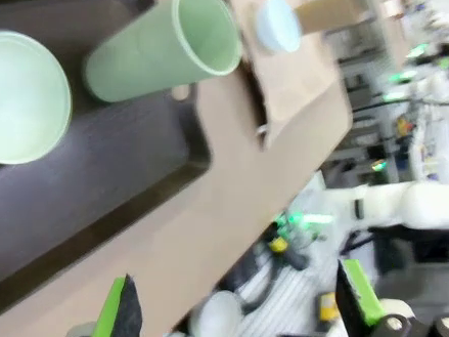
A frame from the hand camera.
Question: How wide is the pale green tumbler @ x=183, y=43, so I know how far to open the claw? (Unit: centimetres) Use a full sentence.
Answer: The real width of the pale green tumbler @ x=183, y=43 is roughly 7.4 cm.

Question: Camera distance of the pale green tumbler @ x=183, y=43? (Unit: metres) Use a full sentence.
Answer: Relative to the camera, the pale green tumbler @ x=183, y=43 sits at a depth of 0.289 m.

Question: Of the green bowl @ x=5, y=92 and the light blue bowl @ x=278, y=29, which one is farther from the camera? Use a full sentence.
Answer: Depth comparison of the light blue bowl @ x=278, y=29 and the green bowl @ x=5, y=92: the farther is the light blue bowl.

